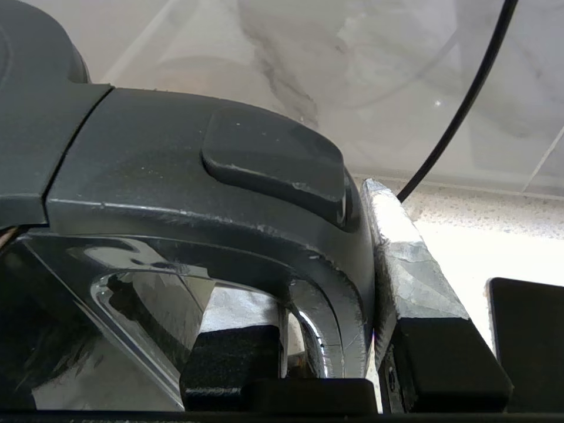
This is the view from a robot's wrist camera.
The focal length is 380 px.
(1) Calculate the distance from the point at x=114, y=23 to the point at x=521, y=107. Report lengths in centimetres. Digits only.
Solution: 30.9
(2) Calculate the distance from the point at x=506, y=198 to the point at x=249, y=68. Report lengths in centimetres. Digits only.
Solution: 25.9
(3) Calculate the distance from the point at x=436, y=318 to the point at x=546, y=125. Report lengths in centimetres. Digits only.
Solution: 28.1
